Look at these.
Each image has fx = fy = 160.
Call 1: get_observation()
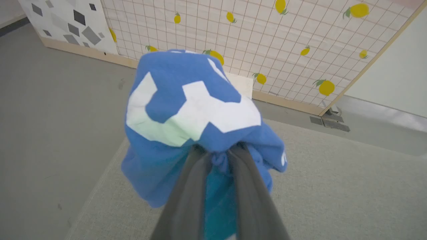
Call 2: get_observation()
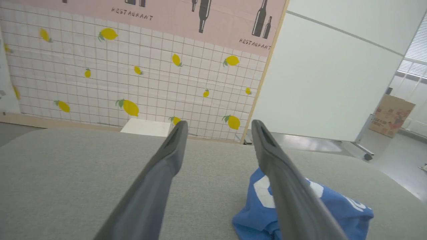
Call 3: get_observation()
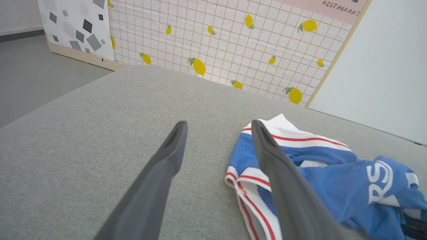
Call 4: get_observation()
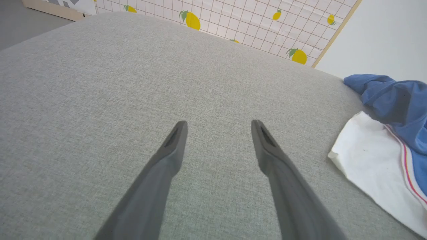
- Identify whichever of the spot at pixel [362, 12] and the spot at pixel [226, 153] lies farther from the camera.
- The spot at pixel [362, 12]
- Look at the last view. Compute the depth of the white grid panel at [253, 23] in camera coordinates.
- About 30.9in
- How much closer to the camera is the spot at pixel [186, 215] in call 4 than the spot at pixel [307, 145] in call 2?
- 49.6in
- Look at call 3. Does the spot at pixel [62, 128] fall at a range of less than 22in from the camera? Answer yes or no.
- Yes
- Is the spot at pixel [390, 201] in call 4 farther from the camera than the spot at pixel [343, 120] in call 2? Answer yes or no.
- No
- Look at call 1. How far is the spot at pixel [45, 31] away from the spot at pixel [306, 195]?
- About 58.2in
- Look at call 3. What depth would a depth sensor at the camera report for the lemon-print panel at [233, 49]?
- About 34.6in
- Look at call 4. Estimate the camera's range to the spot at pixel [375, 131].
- About 9.1in
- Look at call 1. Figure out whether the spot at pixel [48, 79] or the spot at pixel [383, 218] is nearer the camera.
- The spot at pixel [383, 218]
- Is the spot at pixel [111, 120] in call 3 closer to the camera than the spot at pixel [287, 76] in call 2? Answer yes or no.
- Yes
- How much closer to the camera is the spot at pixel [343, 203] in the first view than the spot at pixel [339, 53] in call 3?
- 19.1in
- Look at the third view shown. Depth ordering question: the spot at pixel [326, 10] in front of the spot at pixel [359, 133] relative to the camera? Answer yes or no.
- No
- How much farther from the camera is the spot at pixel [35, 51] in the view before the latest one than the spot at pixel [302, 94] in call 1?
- 10.3in
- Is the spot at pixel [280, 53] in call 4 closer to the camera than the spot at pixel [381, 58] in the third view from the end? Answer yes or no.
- Yes
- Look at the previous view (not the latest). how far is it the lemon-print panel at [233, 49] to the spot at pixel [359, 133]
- About 26.4in
